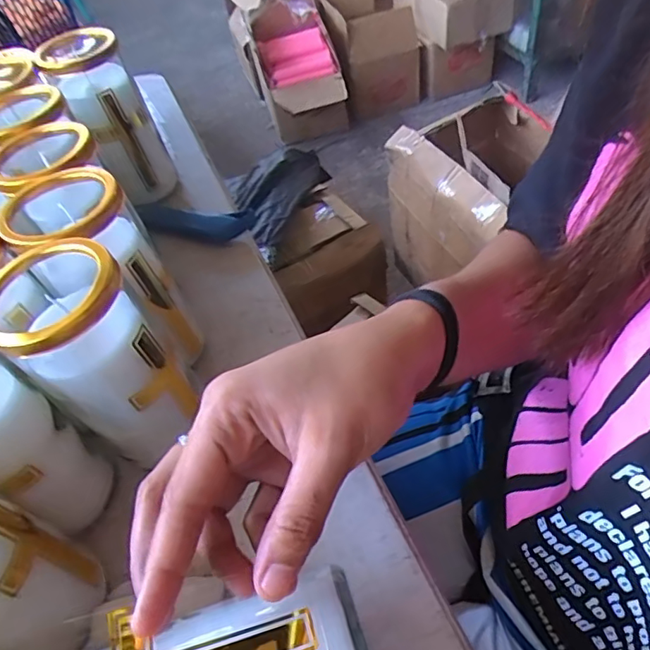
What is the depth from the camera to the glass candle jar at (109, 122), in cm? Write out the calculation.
Edge pixels: (63, 33), (170, 195)
Physical size across the view ≈ 18.0 cm
Apparent size = √((170 - 63)² + (195 - 33)²) = 194 px
Focal length ≈ 530 px
Depth = focal length × physical size / apparent size = 530 × 18.0 / 194 = 49.2 cm
